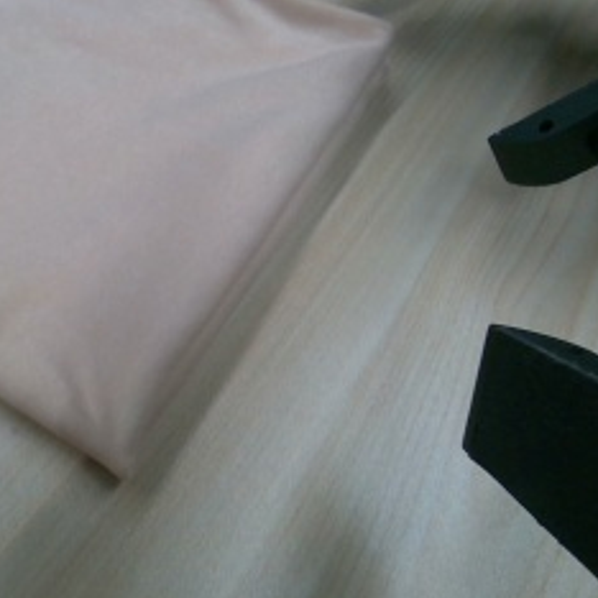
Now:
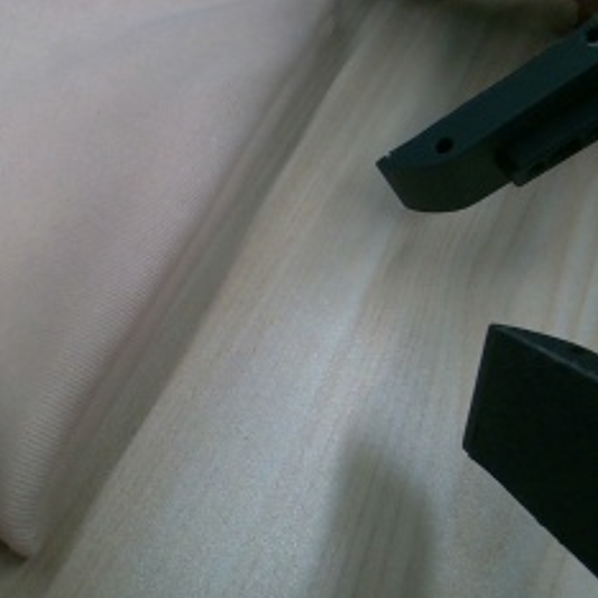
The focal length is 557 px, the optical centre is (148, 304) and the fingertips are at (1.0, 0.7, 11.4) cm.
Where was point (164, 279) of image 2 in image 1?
[238, 276]
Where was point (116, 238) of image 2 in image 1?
[200, 242]
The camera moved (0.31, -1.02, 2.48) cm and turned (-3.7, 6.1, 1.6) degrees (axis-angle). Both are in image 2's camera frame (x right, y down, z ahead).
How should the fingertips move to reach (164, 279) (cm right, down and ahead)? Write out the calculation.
Match in image 1: (238, 276)
Lens distortion: small
Corrected for the turn = (238, 276) rotated by (3.7, -6.1, -1.6) degrees = (177, 239)
Shift in y = 239 − 279 = -40 px
Pixels from centre = 239 − 304 = -65 px
Depth = (focal length × move down − pixels from centre × move ahead) / shift = (557 × (-1.02) − (-65) × 2.48) / (-40) = (-568.14 − (-161.2)) / (-40) = -406.94 / (-40) = 10.2 cm
Right of the camera = (x − centre x) × depth / focal length = (164 − 148) × 10.2 / 557 = 0.3 cm
Down from the camera = (y − centre y) × depth / focal length = (279 − 304) × 10.2 / 557 = -0.5 cm
Offset = (right, down, depth) − fingertips = (0.3, -0.5, 10.2) − (1.0, 0.7, 11.4) = (-0.7, -1.2, -1.2) cm
If I closed now, would that point be between the fingertips? maybe
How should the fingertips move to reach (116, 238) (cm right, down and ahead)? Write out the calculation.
Match in image 1: (200, 242)
Lens distortion: small
Corrected for the turn = (200, 242) rotated by (3.7, -6.1, -1.6) degrees = (138, 205)
Shift in y = 205 − 238 = -33 px
Pixels from centre = 205 − 304 = -99 px
Depth = (focal length × move down − pixels from centre × move ahead) / shift = (557 × (-1.02) − (-99) × 2.48) / (-33) = (-568.14 − (-245.52)) / (-33) = -322.62 / (-33) = 9.8 cm
Right of the camera = (x − centre x) × depth / focal length = (116 − 148) × 9.8 / 557 = -0.6 cm
Down from the camera = (y − centre y) × depth / focal length = (238 − 304) × 9.8 / 557 = -1.2 cm
Offset = (right, down, depth) − fingertips = (-0.6, -1.2, 9.8) − (1.0, 0.7, 11.4) = (-1.6, -1.9, -1.6) cm
If I closed now, would that point be between the fingertips? no
